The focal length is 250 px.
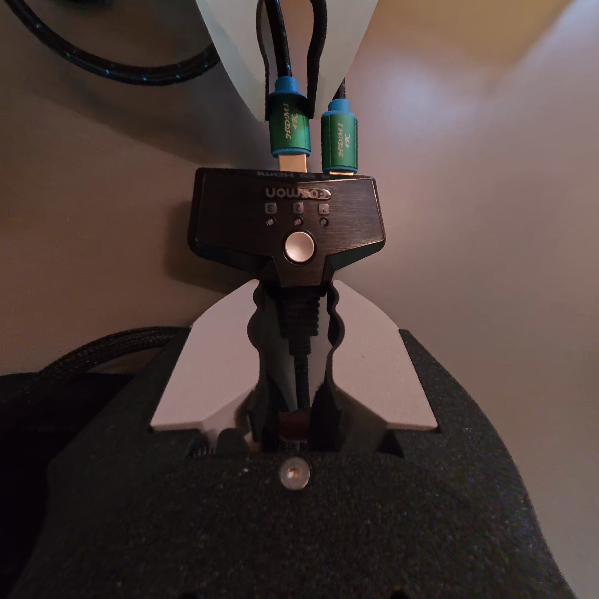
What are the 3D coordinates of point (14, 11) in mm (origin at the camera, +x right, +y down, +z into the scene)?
(-115, -116, 101)

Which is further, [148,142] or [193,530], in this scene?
[148,142]

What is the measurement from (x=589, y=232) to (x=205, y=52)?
12.81 inches

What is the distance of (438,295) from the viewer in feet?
0.60

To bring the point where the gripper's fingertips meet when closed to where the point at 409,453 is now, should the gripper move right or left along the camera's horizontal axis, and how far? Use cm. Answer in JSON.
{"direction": "right", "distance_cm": 2.7}

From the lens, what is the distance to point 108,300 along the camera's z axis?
128 mm

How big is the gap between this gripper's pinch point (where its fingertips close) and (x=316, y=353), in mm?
46

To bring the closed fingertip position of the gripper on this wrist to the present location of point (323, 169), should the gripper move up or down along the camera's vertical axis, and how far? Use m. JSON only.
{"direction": "up", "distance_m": 0.059}

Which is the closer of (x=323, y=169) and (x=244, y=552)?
(x=244, y=552)

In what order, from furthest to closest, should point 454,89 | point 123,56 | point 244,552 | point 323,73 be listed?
point 454,89 > point 123,56 > point 323,73 > point 244,552

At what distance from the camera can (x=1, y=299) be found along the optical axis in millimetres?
116

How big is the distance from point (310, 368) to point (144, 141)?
0.16 meters

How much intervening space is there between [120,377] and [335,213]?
0.438 ft

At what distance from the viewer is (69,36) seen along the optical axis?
122 mm

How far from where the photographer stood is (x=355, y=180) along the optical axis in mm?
130

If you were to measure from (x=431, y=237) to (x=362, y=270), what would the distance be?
6.1 cm

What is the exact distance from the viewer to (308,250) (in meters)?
0.12

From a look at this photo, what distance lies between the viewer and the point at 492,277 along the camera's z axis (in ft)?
0.64

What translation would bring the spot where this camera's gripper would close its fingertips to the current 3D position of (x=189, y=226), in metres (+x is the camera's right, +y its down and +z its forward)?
(-0.048, -0.025, -0.031)

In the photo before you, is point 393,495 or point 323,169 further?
point 323,169

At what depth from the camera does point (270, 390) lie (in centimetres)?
14.5

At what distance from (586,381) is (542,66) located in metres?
0.27

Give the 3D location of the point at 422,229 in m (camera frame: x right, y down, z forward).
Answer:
(0.087, -0.050, 0.178)

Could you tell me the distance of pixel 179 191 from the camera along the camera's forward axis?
0.447ft

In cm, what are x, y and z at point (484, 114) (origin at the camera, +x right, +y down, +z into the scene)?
(14.0, -14.1, 19.1)

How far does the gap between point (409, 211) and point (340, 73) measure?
96 millimetres

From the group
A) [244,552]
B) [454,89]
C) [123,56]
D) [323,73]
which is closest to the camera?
[244,552]
